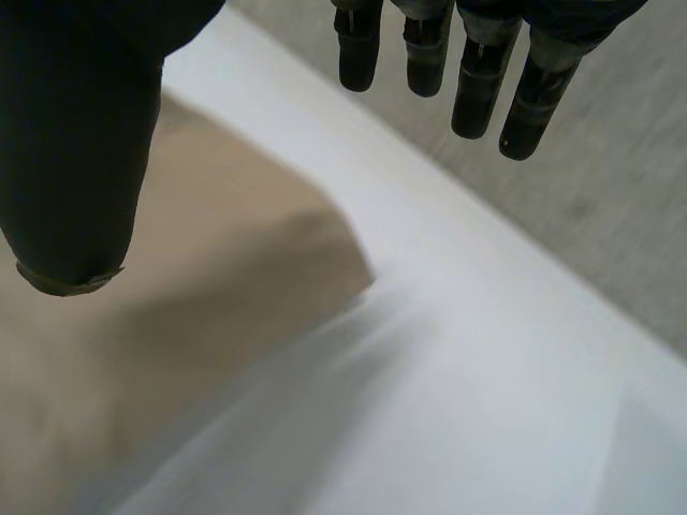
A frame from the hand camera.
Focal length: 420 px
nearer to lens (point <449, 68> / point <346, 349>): point <346, 349>
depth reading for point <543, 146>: 55.5 cm
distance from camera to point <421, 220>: 45.4 cm
